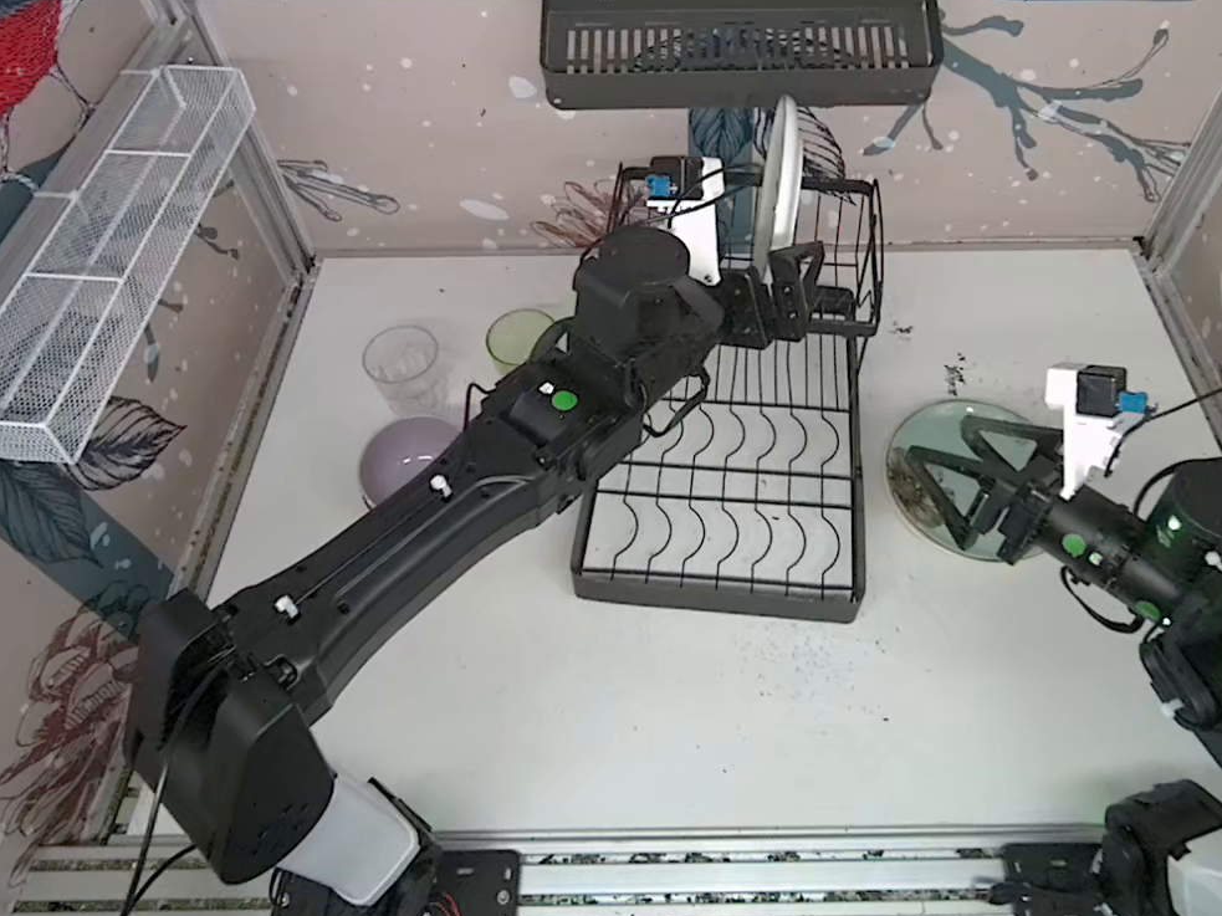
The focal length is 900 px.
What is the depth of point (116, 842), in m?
0.806
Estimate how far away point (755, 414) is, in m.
1.036
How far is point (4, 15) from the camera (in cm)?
76.4
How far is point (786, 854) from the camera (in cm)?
77.9
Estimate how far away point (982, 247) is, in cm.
127.7
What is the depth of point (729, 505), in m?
0.963
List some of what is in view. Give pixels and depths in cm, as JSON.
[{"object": "clear glass tumbler", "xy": [404, 363], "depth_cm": 107.9}, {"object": "aluminium mounting rail", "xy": [158, 896], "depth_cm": 75.6}, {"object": "white wire mesh shelf", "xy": [52, 351], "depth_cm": 73.0}]
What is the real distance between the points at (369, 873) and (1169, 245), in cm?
118.0
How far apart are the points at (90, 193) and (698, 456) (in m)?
0.633
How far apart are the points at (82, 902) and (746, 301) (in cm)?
74.9
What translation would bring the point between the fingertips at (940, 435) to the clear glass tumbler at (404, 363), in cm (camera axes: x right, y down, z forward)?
-53.5, -4.2, 36.8
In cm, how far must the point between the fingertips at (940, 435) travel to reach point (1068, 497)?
10.7
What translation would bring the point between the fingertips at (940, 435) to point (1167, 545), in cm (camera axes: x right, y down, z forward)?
9.9, 5.0, -15.0
